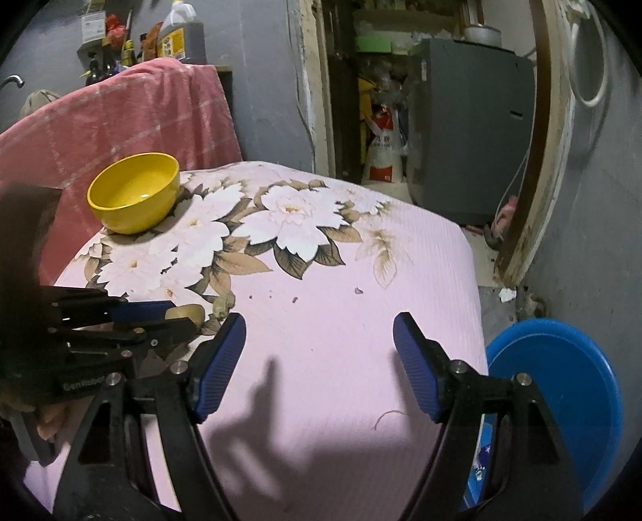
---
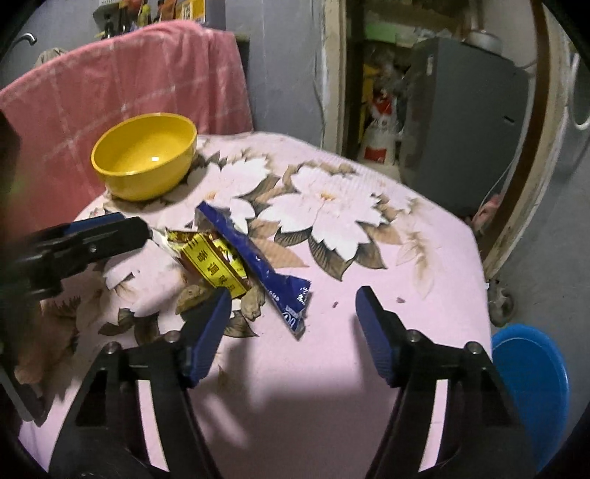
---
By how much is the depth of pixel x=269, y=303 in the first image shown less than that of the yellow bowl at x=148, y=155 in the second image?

3.2 in

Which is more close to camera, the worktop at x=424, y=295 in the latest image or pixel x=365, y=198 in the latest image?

The worktop at x=424, y=295 in the latest image

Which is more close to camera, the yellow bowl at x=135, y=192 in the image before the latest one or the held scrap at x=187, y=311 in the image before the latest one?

The held scrap

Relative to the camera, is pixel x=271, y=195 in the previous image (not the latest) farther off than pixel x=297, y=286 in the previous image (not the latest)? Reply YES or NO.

YES

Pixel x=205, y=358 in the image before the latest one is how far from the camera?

~3.1 in

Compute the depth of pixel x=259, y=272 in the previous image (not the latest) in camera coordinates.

~8.2 in

